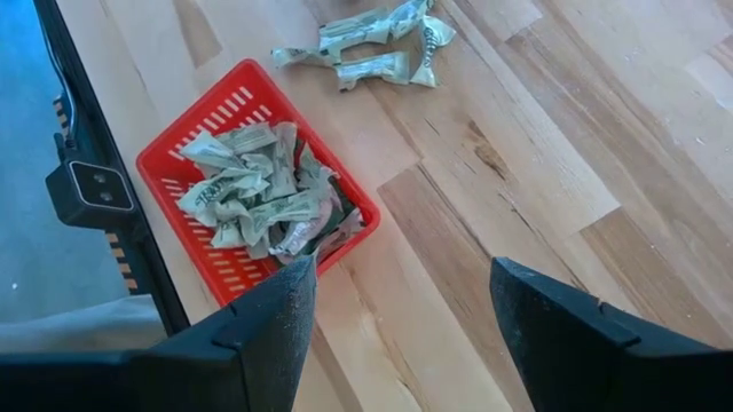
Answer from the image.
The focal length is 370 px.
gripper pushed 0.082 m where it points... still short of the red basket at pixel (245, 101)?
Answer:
Yep
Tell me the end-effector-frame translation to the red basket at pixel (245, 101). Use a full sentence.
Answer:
Shift 4.2 in to the left, 1.3 in up and 7.5 in forward.
